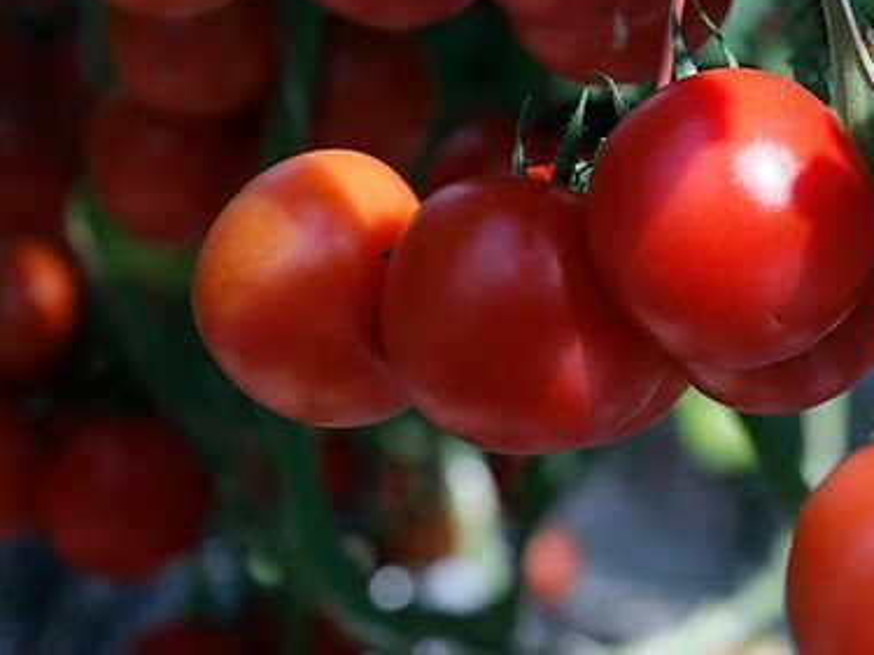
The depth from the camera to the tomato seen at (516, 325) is 60.3cm.
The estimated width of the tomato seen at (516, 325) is 6.6cm.
